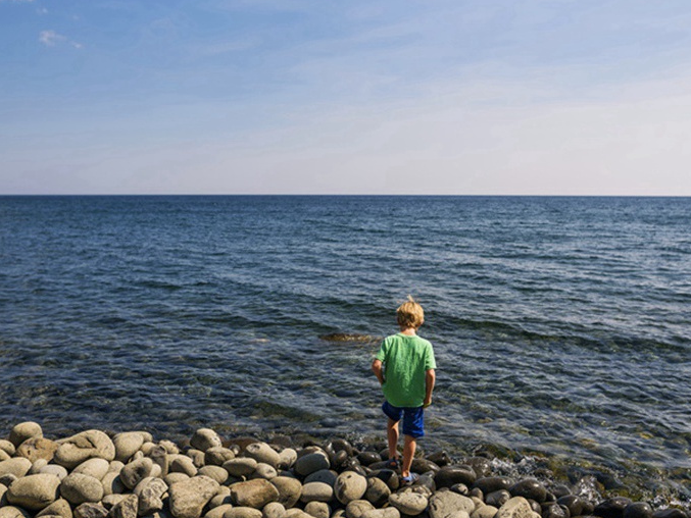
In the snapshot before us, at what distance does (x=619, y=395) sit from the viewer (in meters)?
10.6

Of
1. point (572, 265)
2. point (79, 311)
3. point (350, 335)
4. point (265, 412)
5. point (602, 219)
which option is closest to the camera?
point (265, 412)

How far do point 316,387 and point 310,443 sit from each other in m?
2.39

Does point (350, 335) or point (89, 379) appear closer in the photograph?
point (89, 379)

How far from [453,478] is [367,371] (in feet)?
17.6

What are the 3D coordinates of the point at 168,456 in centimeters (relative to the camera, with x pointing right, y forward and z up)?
(-238, 703, -266)

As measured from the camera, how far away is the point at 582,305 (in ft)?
60.1

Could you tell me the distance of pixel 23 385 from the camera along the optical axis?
11.3m

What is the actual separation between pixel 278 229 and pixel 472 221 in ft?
85.1

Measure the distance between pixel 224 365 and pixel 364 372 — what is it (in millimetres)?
3410

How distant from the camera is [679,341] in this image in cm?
1404

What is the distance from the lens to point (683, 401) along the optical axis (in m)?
10.3

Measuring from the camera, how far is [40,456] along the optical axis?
7422 millimetres

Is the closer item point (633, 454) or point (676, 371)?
point (633, 454)

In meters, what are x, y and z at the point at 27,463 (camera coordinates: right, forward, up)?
(-4.10, 6.77, -2.64)

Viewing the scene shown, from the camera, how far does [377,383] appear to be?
1137 centimetres

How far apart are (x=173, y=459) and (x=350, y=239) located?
3807 cm

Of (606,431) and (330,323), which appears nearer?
(606,431)

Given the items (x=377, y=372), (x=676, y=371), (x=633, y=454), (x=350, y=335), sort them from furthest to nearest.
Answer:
(x=350, y=335) > (x=676, y=371) > (x=633, y=454) > (x=377, y=372)

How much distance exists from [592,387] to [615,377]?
999mm

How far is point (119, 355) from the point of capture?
1333 centimetres

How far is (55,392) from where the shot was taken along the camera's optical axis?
11026mm

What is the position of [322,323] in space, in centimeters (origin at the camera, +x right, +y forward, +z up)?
(-74, 1647, -206)
